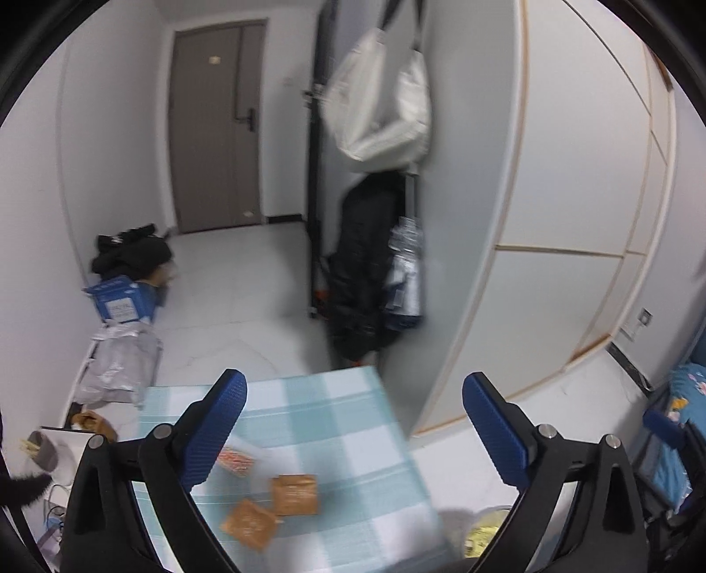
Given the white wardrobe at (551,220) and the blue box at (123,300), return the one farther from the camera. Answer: blue box
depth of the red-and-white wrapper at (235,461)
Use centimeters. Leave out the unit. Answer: 30.9
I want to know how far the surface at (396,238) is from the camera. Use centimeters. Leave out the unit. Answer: 53.5
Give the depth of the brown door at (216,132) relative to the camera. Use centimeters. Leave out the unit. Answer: 178.4
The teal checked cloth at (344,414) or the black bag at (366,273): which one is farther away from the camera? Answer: black bag
